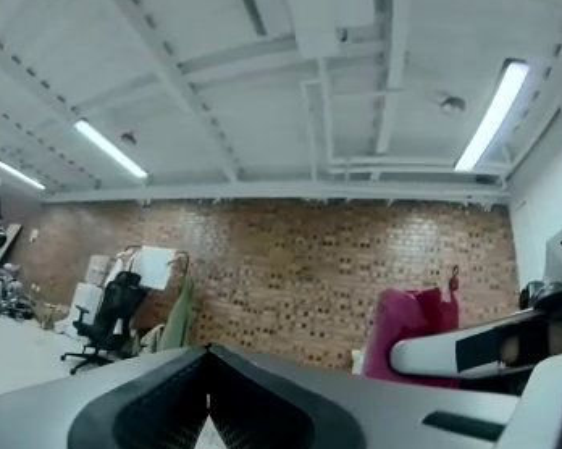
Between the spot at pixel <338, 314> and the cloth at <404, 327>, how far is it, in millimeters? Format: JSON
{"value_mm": 2506}

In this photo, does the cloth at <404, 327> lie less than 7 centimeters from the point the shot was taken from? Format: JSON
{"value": false}

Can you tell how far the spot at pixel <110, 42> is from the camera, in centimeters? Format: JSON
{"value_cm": 147.5}

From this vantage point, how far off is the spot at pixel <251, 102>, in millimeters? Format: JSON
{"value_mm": 2265}

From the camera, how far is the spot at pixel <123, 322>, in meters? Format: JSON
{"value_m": 1.966}

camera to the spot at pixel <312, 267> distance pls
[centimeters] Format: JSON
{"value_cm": 271.1}

